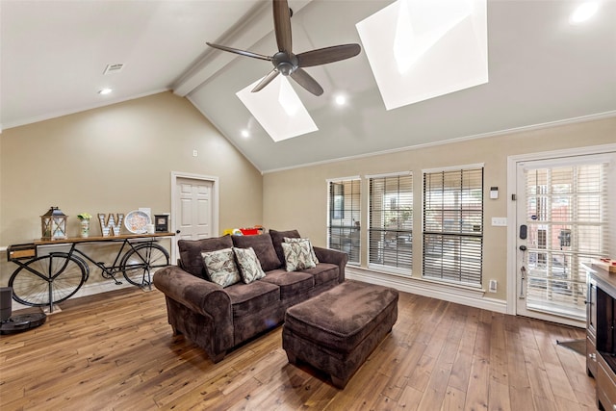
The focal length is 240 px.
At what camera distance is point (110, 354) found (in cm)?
221

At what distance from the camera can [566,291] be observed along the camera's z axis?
284cm

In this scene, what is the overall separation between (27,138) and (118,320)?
9.10ft

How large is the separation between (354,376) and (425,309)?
5.97 feet

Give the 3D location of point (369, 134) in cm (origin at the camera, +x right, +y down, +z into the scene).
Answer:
(102, -118, 400)

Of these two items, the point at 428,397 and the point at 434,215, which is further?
the point at 434,215

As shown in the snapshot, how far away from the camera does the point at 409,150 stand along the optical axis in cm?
396

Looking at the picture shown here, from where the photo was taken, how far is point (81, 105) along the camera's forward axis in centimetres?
352

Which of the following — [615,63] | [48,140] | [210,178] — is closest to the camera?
[615,63]

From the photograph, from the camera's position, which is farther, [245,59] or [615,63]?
[245,59]

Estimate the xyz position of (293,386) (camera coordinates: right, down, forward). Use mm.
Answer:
(-113, 1373, 1824)

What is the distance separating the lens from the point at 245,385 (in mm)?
1828

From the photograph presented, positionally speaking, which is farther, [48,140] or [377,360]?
[48,140]

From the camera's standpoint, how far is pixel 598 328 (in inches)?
67.4

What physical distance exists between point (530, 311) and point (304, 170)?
4.29m

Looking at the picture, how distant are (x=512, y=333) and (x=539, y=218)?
143 cm

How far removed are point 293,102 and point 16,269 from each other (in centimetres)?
468

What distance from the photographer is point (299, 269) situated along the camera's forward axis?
3.36 m

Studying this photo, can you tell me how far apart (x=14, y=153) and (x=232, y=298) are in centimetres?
364

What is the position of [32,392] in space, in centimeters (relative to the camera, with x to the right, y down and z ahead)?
(-201, 136, 175)

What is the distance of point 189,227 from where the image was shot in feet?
16.3

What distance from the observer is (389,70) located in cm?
315

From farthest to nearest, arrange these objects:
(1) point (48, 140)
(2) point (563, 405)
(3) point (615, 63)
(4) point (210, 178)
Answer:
(4) point (210, 178) > (1) point (48, 140) > (3) point (615, 63) > (2) point (563, 405)
